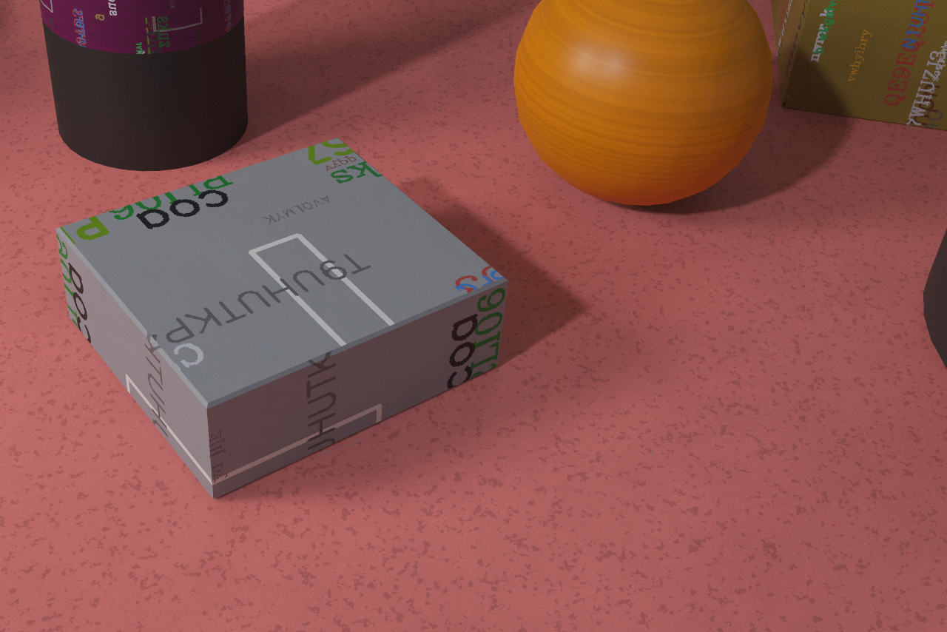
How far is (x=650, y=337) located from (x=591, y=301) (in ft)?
0.068

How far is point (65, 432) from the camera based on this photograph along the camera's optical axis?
30.3 cm

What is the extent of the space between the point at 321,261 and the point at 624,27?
0.358 ft

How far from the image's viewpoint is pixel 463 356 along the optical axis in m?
0.321

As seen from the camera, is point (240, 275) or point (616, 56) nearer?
point (240, 275)

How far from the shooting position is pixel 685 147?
35.7 centimetres

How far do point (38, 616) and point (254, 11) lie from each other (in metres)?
0.277

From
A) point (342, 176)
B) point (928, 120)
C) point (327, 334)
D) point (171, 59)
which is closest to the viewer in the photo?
point (327, 334)

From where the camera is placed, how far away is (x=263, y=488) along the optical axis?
0.295m

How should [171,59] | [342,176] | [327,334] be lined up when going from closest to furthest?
[327,334]
[342,176]
[171,59]

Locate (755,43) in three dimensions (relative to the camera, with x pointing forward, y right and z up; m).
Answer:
(0.361, 0.080, 0.077)

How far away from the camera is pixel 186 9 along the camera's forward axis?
0.362 meters

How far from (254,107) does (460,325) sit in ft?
0.490

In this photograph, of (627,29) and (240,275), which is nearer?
(240,275)

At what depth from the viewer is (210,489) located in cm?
28.9

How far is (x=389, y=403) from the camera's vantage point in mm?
312

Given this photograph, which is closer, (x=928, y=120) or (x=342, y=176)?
(x=342, y=176)

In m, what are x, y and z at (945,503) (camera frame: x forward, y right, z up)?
(0.309, 0.115, -0.046)

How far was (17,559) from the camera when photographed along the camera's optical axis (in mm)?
274

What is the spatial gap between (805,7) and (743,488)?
19.9 centimetres

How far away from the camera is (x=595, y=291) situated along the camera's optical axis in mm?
362

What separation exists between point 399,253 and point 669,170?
0.296 feet

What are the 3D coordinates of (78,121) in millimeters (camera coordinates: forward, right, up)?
(384, -119, 59)
